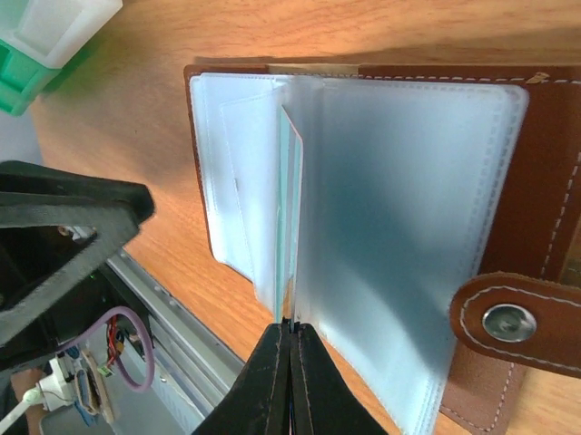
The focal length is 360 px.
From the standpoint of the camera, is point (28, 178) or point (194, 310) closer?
point (28, 178)

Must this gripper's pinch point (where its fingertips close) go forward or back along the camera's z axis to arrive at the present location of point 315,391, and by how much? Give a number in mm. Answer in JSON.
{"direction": "back", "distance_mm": 35}

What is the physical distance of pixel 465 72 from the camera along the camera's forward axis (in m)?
0.085

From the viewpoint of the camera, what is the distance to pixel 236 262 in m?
0.188

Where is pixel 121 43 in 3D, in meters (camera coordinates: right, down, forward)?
(-0.105, -0.108, 0.223)

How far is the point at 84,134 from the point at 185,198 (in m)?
0.185

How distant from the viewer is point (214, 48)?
15.6 cm

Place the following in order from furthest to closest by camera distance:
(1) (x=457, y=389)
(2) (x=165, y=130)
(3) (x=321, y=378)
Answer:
(2) (x=165, y=130), (1) (x=457, y=389), (3) (x=321, y=378)

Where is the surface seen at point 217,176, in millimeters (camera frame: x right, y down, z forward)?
(-34, -19, 173)

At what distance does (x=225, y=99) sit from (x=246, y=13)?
0.110 ft

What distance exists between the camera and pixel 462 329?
0.073 meters

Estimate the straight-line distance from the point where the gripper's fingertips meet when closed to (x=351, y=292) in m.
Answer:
0.039

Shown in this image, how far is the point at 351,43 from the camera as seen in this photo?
10.7 cm

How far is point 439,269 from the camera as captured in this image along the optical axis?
0.095 meters

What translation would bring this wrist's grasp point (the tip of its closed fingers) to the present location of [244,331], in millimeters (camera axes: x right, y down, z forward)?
(-26, 35, 117)

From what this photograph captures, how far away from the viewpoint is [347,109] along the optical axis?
0.353ft

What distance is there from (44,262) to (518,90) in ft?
0.684

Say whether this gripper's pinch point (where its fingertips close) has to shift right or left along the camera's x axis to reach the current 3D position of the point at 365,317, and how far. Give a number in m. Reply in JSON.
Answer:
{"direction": "right", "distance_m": 0.026}

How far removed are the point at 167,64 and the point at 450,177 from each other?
0.162 m

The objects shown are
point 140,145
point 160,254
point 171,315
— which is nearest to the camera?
point 140,145

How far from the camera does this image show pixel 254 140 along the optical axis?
0.142 meters

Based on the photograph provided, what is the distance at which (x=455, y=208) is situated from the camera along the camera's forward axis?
88 millimetres

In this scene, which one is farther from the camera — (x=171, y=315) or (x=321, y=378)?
(x=171, y=315)

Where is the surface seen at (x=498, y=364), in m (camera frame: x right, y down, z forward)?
(0.057, 0.041, 0.096)

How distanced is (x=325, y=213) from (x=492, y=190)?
57 millimetres

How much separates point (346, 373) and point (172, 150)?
15.5cm

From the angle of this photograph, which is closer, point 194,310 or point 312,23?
point 312,23
